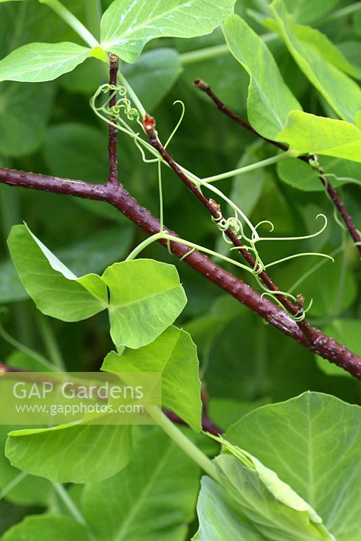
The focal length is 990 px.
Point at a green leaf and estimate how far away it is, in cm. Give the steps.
Location: (89, 293)
Opposite edges: (15, 264), (178, 314)
Size in pixels = sqrt((178 - 15)^2 + (314 - 264)^2) = 170 px
Physical size ≈ 5.9 cm
Distance from the camera = focal length * physical size / size in pixels = 990 * 5.9 / 170 = 34.4 cm
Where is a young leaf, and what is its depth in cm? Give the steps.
Location: (71, 452)
Opposite edges: (5, 453), (131, 449)
Size in pixels = sqrt((131 - 5)^2 + (453 - 449)^2) = 126 px
Physical size ≈ 4.6 cm
Distance from the camera = focal length * physical size / size in pixels = 990 * 4.6 / 126 = 36.1 cm
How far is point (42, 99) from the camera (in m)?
0.509
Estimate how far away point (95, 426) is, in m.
0.361
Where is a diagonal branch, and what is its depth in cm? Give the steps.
Location: (228, 232)
Opposite edges: (143, 121), (311, 336)
Size in pixels = sqrt((311 - 143)^2 + (336 - 121)^2) = 273 px
Physical size ≈ 9.1 cm
Distance from the camera = focal length * physical size / size in pixels = 990 * 9.1 / 273 = 33.0 cm
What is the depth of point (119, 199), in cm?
35.1
